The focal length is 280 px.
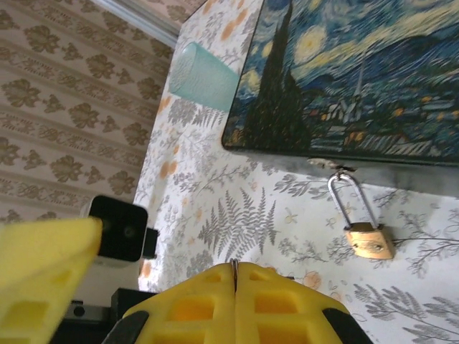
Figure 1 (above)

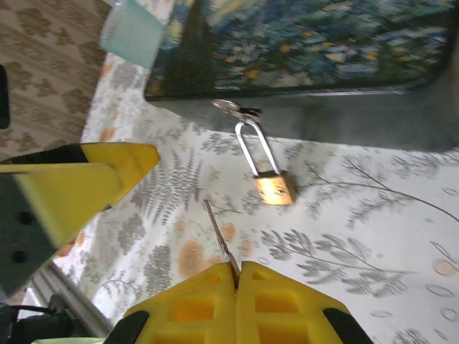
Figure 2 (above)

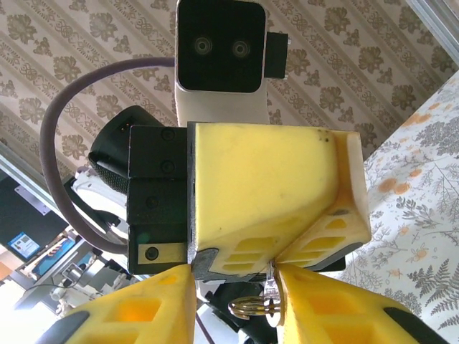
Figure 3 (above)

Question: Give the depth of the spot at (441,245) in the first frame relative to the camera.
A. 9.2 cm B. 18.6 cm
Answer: B. 18.6 cm

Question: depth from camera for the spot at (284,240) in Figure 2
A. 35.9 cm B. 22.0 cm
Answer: B. 22.0 cm

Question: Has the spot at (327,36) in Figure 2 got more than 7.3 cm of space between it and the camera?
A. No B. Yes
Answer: B. Yes

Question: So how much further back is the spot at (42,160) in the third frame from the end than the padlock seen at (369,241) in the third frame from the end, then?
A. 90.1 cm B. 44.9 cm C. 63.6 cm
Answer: B. 44.9 cm

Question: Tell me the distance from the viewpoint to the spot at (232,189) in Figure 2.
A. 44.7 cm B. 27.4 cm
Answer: B. 27.4 cm

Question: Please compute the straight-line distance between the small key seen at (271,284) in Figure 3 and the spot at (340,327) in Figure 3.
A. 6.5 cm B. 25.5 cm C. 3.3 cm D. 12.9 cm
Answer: C. 3.3 cm

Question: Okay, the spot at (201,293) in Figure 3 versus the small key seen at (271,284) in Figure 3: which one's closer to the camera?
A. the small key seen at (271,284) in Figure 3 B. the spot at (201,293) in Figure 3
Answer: A. the small key seen at (271,284) in Figure 3

